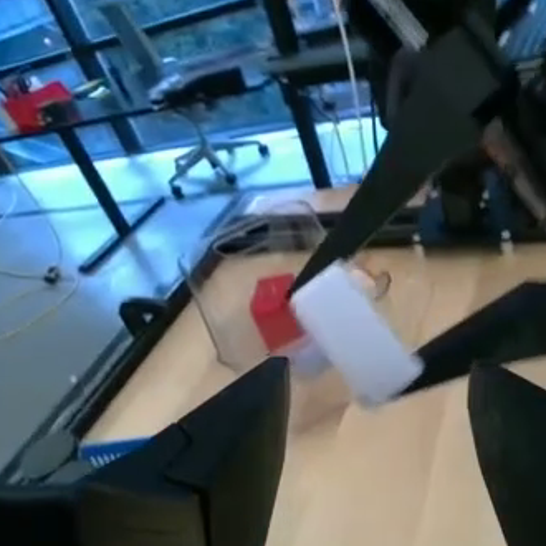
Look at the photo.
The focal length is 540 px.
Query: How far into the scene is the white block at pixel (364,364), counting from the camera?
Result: 14.4 cm.
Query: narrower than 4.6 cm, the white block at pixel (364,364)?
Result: Yes.
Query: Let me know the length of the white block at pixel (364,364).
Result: 3.8 cm.
